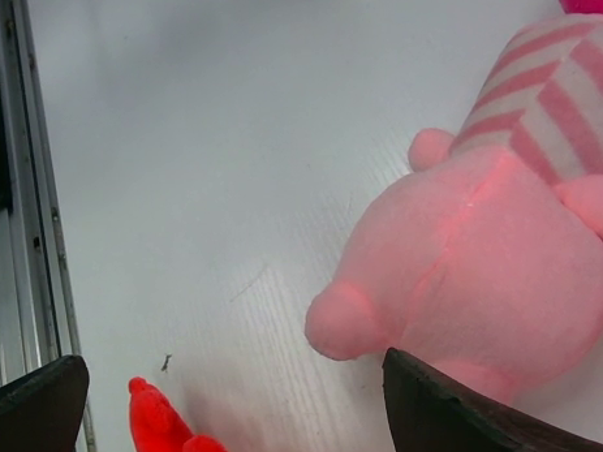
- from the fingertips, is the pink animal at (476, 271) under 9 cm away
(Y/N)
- N
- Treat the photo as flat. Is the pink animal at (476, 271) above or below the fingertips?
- above
